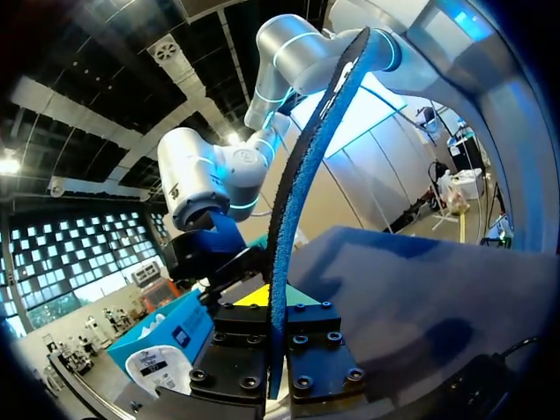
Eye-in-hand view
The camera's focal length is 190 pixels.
**Say the depth of the point at (327, 189). (Unit: centimeters)**
206

**depth check: the insole at (302, 192) beyond the point at (375, 223)?**
no

**Is the point at (391, 216) farther from the camera than the point at (403, 94)?**
yes

